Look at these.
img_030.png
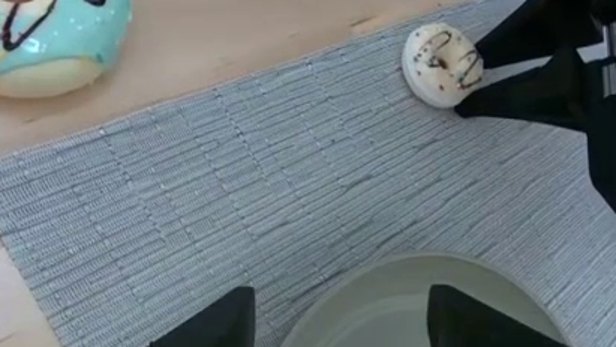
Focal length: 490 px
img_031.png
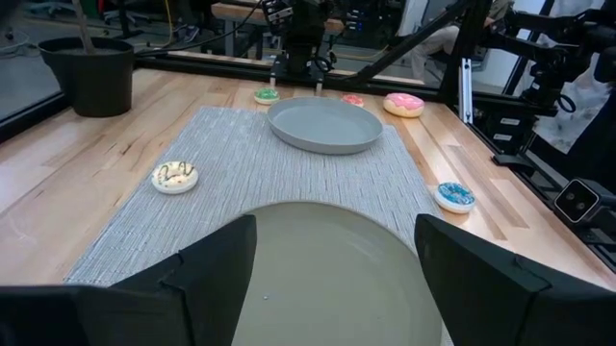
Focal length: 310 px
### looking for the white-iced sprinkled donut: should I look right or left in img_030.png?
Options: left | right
right

